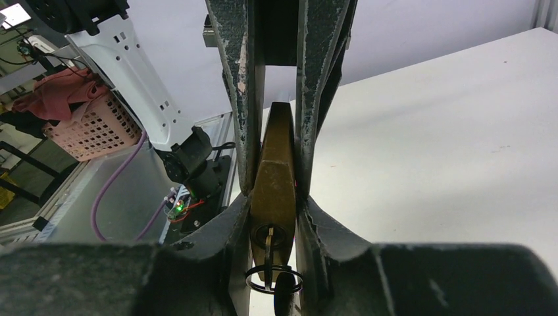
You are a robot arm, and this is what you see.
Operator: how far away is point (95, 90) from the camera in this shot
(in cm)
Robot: 74.1
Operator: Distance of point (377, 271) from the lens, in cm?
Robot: 3.6
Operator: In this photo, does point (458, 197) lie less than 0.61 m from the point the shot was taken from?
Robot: Yes.
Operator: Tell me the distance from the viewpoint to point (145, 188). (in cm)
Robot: 67.3
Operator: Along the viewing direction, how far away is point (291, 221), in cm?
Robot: 11.0
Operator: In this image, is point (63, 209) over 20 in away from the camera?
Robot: Yes.
